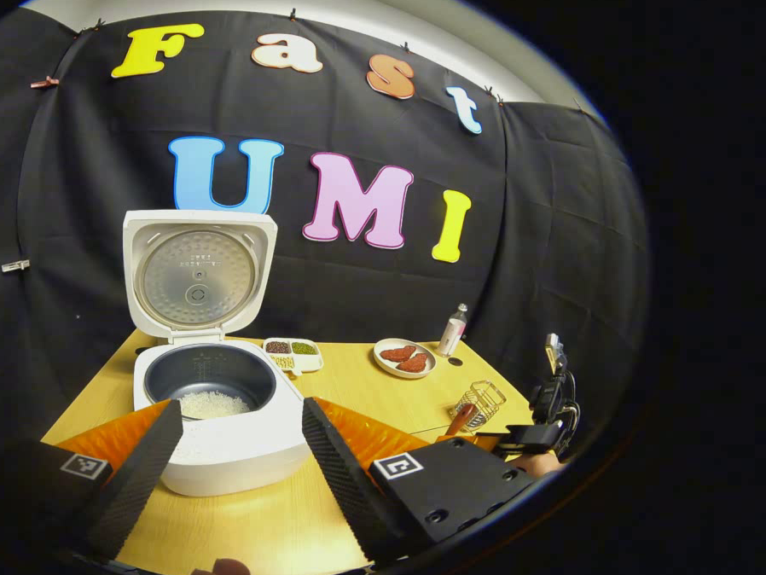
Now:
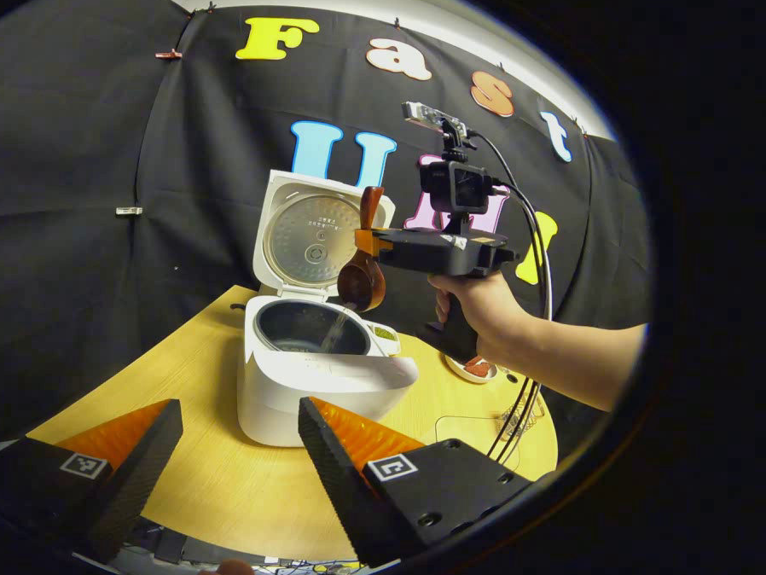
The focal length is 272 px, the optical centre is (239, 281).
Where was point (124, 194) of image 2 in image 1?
[9, 247]
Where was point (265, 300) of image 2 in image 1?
[155, 353]
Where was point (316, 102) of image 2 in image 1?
[195, 114]
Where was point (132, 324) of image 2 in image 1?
[52, 379]
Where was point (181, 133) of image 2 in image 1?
[57, 170]
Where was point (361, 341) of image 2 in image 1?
[267, 377]
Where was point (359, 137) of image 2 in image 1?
[243, 146]
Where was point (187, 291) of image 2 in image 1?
[95, 337]
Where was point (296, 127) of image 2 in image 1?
[174, 145]
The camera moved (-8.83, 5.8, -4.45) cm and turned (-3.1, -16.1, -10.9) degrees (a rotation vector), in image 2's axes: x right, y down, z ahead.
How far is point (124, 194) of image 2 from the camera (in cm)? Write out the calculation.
In image 1: (9, 247)
Lens distortion: too large to triangulate
Depth ≈ 83.3 cm
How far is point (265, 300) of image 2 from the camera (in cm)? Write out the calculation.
In image 1: (155, 353)
Lens distortion: too large to triangulate
Depth ≈ 52.4 cm
